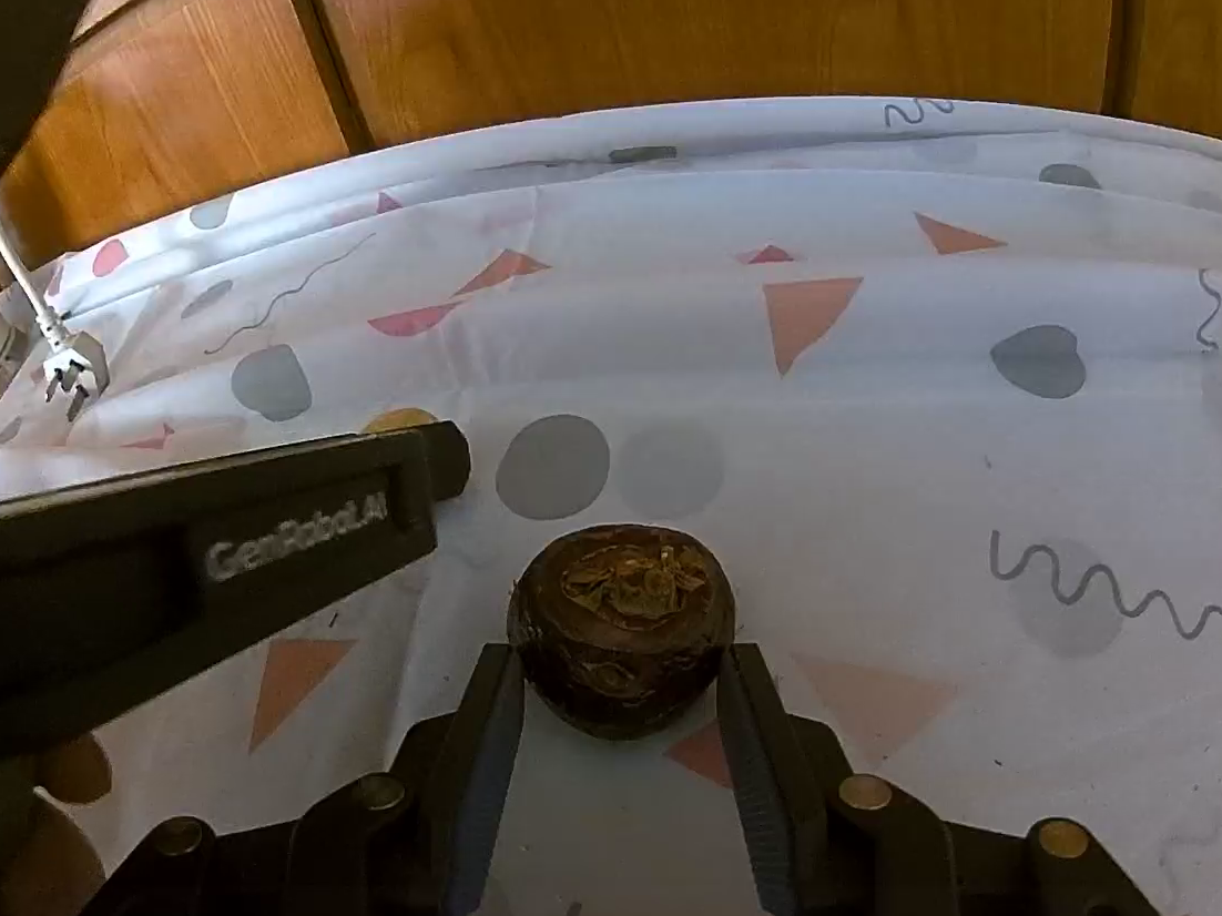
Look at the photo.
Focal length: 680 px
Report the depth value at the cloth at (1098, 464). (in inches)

Approximately 5.7 inches.

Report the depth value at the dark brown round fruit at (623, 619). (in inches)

Approximately 4.7 inches.

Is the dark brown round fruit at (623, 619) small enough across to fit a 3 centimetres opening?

no

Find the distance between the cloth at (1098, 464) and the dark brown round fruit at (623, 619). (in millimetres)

About 128 millimetres.

